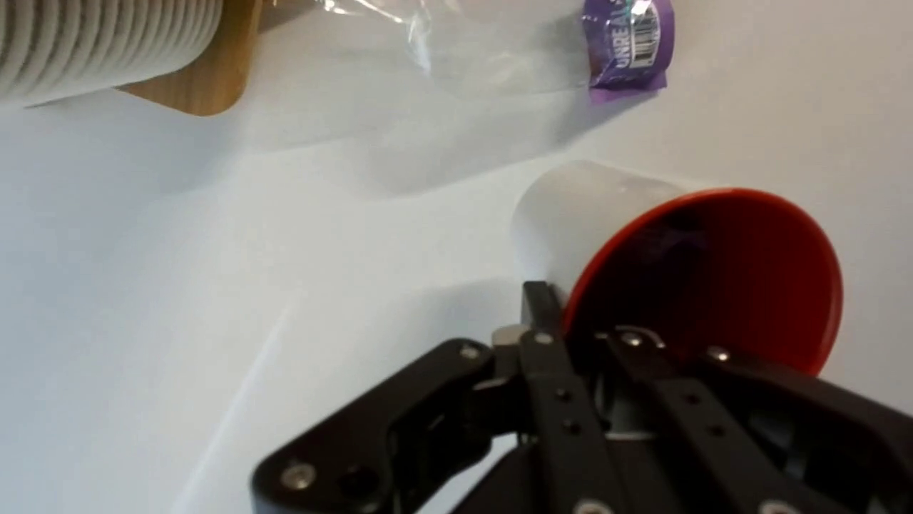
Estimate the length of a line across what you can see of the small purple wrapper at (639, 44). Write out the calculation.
Physical size ~ 4.2 cm
Opposite edges: (587, 44), (674, 44)
Size in the image = 674 - 587 = 87 px
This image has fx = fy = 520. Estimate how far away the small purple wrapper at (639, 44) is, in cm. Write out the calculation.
Distance = focal length * physical size / size in the image = 520 * 4.2 / 87 = 25.1 cm
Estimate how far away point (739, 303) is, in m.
0.19
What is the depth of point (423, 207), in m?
0.31
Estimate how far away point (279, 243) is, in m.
0.32
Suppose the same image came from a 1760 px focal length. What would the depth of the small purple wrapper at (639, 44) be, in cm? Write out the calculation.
Distance = focal length * physical size / size in the image = 1760 * 4.2 / 87 = 85.0 cm
